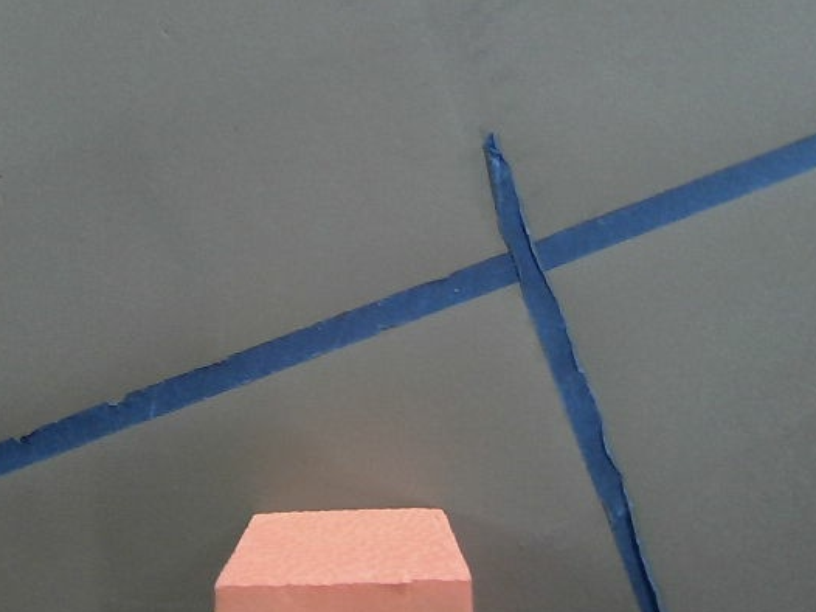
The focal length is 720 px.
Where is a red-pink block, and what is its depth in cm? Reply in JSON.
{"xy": [326, 595], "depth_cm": 16.4}
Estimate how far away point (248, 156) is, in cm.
22.1
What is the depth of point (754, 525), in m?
0.23
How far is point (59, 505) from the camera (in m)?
0.22
